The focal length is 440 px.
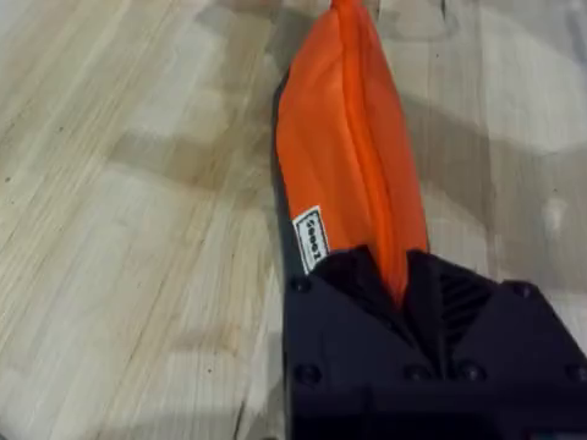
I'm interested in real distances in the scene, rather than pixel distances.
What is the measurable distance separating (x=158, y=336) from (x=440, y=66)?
308mm

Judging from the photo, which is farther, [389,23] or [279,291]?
[389,23]

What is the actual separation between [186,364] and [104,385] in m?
0.044

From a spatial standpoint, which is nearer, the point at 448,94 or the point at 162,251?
the point at 162,251

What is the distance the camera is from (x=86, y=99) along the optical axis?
344 millimetres

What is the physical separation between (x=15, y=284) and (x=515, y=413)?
271 millimetres

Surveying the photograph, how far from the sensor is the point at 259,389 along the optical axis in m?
0.235

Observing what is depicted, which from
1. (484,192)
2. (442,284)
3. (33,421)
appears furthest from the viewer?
(484,192)

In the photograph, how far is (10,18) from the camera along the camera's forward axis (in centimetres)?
39.6

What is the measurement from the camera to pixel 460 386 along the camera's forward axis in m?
0.094

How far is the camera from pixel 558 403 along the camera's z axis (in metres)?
0.091

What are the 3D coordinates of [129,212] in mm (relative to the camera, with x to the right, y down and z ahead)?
(-109, -5, 290)

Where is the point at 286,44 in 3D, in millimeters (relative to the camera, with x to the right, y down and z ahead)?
(-6, -152, 388)

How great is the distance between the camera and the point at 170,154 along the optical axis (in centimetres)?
31.8

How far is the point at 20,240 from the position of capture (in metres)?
0.276

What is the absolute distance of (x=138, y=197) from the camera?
0.975 ft

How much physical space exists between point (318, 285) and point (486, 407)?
2.34 inches

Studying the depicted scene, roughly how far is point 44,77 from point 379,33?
0.941 ft

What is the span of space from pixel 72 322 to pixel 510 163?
12.14 inches

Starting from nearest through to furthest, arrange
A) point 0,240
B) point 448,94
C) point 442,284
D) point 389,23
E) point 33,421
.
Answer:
point 442,284
point 33,421
point 0,240
point 448,94
point 389,23

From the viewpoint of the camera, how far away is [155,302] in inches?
10.16

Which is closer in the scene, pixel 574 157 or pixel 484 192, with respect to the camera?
pixel 484 192

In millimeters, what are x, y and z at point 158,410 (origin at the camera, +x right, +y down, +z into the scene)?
(-70, 99, 227)
